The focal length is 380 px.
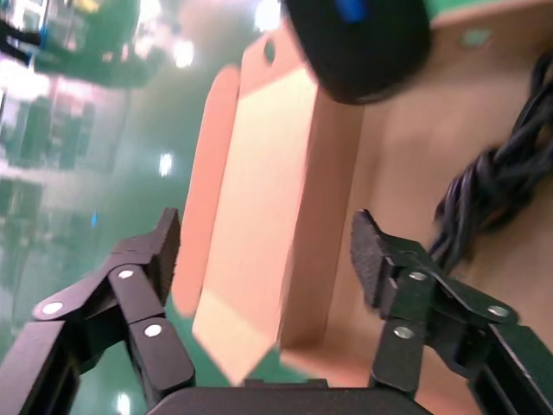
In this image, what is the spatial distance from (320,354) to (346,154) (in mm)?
155

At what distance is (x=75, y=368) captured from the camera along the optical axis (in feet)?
0.319

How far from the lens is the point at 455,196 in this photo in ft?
0.795

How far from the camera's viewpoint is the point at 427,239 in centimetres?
26.4

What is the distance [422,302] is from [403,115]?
0.210m

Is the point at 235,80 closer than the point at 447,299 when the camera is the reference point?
No

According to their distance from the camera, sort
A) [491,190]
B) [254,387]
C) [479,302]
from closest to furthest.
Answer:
[254,387]
[479,302]
[491,190]

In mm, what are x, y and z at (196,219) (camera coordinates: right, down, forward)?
(-94, 14, 432)

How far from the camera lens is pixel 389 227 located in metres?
0.282

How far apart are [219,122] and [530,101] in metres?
0.294

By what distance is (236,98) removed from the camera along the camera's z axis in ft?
1.372

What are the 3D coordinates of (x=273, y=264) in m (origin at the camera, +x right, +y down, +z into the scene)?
(-0.003, 0.046, 0.300)

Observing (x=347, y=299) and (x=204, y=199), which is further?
(x=204, y=199)

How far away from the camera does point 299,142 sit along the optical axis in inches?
11.77

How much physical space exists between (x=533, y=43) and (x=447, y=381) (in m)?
0.211

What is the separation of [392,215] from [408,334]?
0.647 feet

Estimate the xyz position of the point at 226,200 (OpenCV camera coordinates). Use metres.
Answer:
(-0.054, -0.008, 0.398)

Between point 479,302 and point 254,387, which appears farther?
point 479,302

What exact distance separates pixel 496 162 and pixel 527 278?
6.9cm

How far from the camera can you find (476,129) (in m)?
0.254

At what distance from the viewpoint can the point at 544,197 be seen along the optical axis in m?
0.225

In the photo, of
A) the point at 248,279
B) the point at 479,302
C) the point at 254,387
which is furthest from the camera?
the point at 248,279

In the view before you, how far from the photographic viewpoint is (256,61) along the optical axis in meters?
0.387
